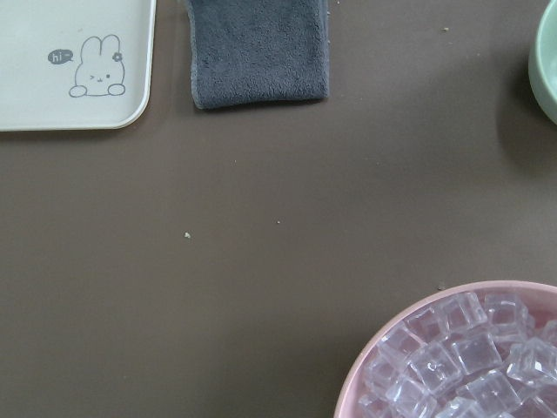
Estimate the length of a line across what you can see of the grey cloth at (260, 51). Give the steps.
Real span ≈ 12.4 cm
Edges: (192, 54), (327, 49)
Span in pixels = sqrt((327 - 192)^2 + (54 - 49)^2) = 135 px
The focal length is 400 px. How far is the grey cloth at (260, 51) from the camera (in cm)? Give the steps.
Distance from the camera = focal length * real span / span in pixels = 400 * 12.4 / 135 = 36.7 cm
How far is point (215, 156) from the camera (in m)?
0.37
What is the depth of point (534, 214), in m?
0.32
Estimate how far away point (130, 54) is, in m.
0.39
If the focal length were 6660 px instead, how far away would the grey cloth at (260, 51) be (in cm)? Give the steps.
Distance from the camera = focal length * real span / span in pixels = 6660 * 12.4 / 135 = 611.7 cm
